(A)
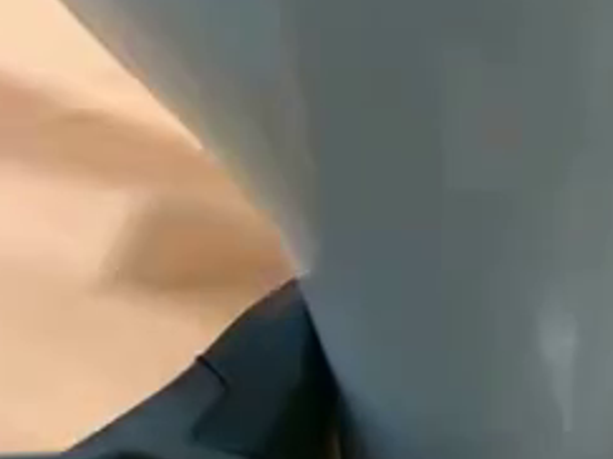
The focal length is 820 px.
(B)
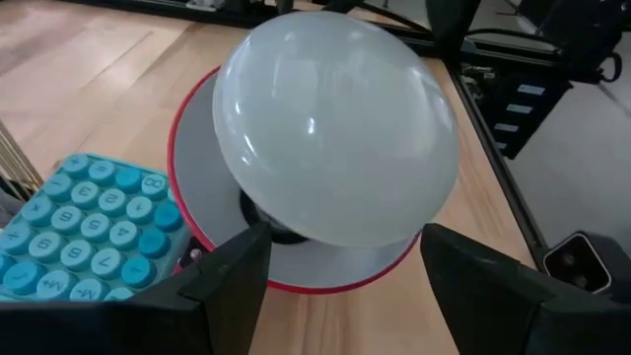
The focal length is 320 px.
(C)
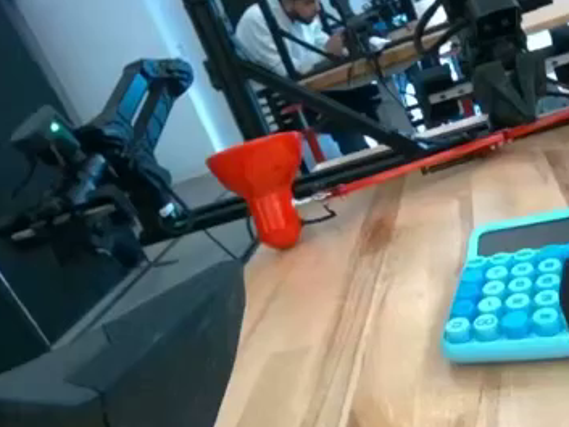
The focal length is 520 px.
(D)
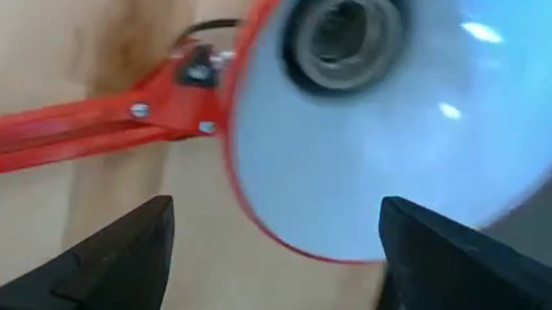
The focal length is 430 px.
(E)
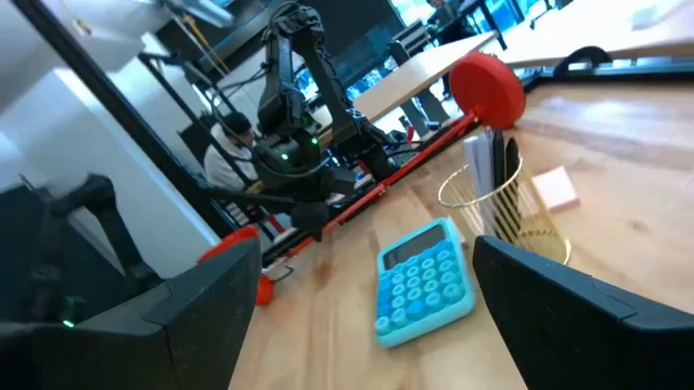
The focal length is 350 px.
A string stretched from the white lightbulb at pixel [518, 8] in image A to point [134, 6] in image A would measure 1.3 in.
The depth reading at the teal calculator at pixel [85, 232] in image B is 8.0 in.
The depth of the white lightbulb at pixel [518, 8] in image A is 2.3 in.
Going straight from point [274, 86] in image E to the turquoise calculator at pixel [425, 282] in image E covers 15.6 in.
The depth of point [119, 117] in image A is 10.5 in.
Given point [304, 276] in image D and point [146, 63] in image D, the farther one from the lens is point [304, 276] in image D.
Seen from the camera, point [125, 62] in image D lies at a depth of 8.2 in.
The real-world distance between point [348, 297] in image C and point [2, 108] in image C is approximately 111.9 in.
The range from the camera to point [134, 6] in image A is 2.9 in.
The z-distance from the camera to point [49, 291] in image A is 10.1 in.
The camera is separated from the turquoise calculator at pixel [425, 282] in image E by 14.8 in.
